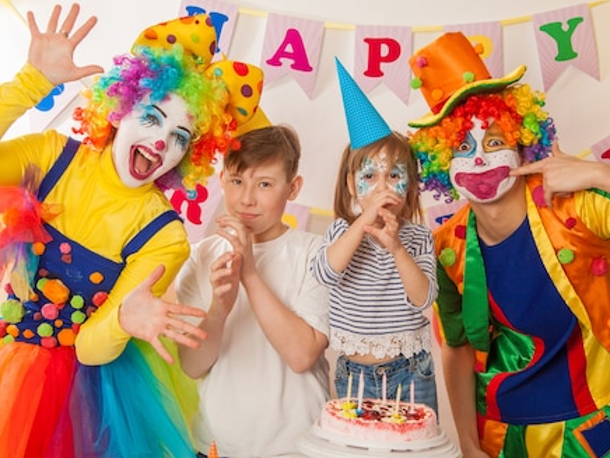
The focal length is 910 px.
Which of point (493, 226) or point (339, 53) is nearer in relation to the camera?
point (493, 226)

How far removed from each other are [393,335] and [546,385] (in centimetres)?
45

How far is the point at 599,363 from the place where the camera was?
2.39 metres

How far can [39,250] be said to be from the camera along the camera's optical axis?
7.15ft

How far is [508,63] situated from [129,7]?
1319mm

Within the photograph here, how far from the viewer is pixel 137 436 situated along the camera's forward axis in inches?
82.9

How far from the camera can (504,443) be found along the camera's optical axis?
8.14 ft

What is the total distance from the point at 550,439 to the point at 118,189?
1311 mm

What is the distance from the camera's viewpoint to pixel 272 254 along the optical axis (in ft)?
8.08

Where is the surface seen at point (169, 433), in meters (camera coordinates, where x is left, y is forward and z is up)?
(0.32, 2.17, -0.49)

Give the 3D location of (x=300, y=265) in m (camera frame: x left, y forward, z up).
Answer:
(0.01, 2.45, -0.10)

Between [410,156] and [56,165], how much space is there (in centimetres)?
92

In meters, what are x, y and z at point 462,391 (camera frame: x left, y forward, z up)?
(-0.45, 2.56, -0.46)

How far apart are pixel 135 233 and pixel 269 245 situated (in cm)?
40

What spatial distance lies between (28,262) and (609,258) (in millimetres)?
1488

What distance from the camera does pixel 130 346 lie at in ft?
7.45

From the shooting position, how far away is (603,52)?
3.11 metres

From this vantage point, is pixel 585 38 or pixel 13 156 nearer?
pixel 13 156

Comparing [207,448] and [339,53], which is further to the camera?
[339,53]

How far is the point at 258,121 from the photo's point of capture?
252cm

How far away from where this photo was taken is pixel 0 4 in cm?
312
